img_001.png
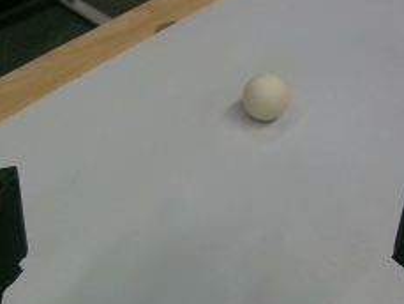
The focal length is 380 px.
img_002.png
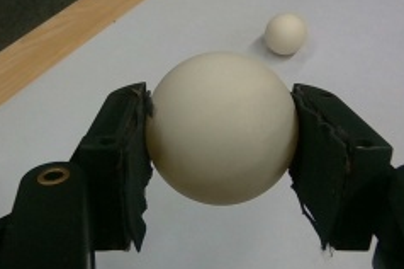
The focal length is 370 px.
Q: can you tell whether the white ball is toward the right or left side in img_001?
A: right
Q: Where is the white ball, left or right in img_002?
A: right
